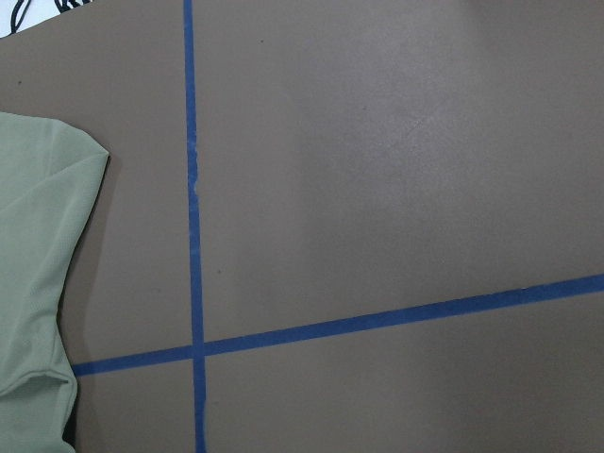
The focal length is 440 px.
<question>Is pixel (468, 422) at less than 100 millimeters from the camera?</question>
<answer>nope</answer>
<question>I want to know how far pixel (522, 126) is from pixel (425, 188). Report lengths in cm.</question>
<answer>7.9</answer>
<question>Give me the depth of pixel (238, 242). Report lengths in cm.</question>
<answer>34.6</answer>
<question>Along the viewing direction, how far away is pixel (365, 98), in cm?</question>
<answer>35.1</answer>
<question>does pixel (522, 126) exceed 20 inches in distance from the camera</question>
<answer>nope</answer>
